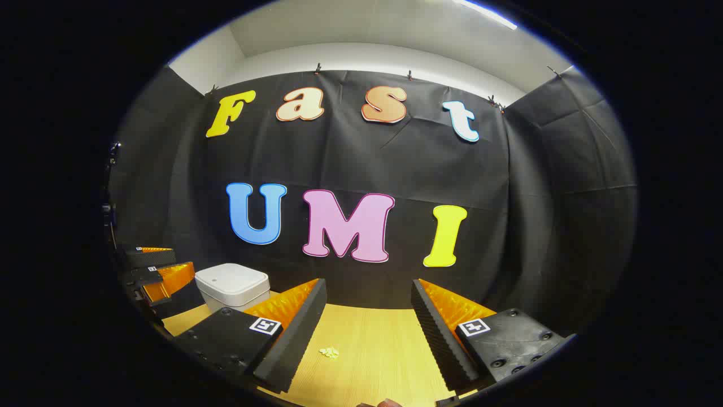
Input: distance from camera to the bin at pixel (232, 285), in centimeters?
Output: 37.9 centimeters
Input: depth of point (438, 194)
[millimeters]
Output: 713 millimeters
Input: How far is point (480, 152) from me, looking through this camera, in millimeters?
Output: 705 millimeters
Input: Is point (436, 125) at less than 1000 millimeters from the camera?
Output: yes
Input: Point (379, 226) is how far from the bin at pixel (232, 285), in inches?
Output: 23.1 inches
